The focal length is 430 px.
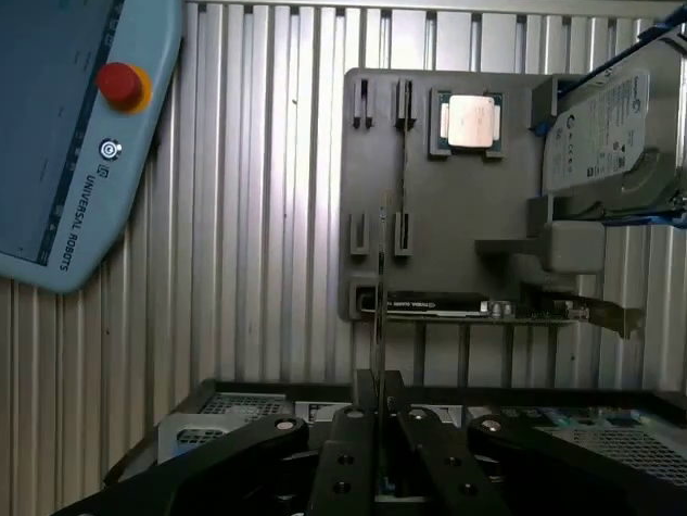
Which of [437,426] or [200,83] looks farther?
[200,83]

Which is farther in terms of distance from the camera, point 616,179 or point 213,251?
point 213,251

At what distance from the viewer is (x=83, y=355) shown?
37.4cm

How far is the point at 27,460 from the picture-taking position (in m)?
0.372

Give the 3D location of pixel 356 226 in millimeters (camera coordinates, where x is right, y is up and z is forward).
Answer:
(11, 26, 356)

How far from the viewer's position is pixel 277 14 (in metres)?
0.372

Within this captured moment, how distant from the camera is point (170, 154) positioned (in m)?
0.372

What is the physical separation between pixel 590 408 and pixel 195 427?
1.050 feet

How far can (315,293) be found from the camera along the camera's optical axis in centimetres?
37.8

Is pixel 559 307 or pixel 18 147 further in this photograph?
pixel 18 147

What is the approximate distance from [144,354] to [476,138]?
341mm

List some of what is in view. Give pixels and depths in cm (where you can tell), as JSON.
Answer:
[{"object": "red button", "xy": [122, 84], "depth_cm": 31.5}, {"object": "silver hard drive", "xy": [610, 126], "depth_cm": 27.7}, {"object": "square processor chip", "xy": [471, 120], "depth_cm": 35.3}, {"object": "ram", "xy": [379, 338]}, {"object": "pale blue teach pendant", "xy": [61, 126], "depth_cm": 33.5}]

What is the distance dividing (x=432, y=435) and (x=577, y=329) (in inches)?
13.41

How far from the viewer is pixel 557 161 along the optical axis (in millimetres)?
339

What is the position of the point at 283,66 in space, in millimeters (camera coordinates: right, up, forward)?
(-52, 167, 373)

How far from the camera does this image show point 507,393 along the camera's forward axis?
367 millimetres

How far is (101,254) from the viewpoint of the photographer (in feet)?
1.127

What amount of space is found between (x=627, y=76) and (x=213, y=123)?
31.0 centimetres
